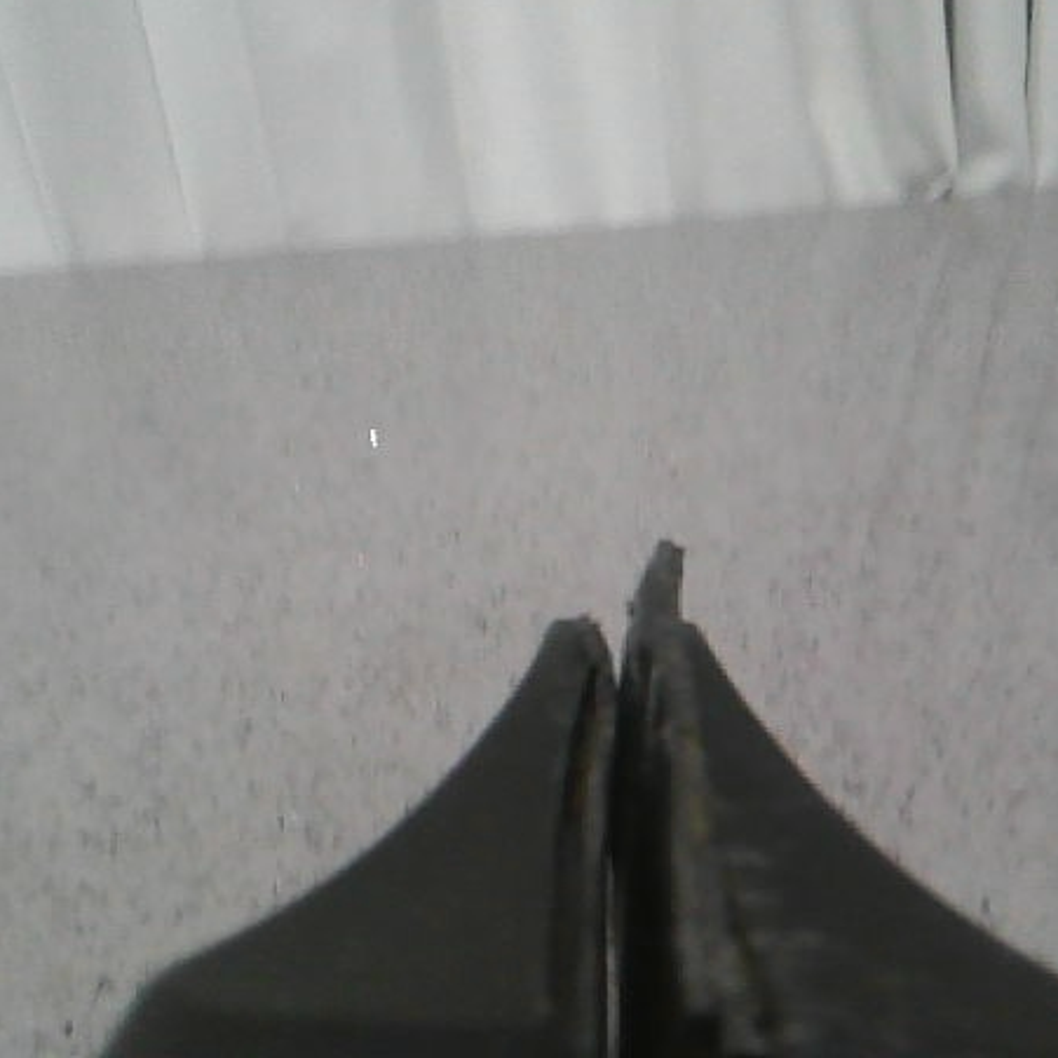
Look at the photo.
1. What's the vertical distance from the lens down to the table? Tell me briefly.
The camera is 26.6 cm above the table.
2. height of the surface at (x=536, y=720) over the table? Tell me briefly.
Relative to the table, the height of the surface at (x=536, y=720) is 19.8 cm.
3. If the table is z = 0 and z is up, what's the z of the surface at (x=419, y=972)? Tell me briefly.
Relative to the table, the height of the surface at (x=419, y=972) is 21.4 cm.
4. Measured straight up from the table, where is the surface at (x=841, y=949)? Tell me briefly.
Measured up from the table, the surface at (x=841, y=949) is at 20.9 cm.
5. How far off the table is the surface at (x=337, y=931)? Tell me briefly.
The surface at (x=337, y=931) is 21.2 cm above the table.
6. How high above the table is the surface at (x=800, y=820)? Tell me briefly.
Relative to the table, the height of the surface at (x=800, y=820) is 20.2 cm.
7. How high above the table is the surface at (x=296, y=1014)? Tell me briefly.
The surface at (x=296, y=1014) is 21.7 cm above the table.
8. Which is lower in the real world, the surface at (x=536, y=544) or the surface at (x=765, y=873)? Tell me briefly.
Of the surface at (x=536, y=544) and the surface at (x=765, y=873), the surface at (x=536, y=544) is lower.
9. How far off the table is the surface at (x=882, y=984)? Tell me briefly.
The surface at (x=882, y=984) is 21.0 cm above the table.
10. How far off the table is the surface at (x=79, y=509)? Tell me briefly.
Relative to the table, the height of the surface at (x=79, y=509) is 0.0 cm.
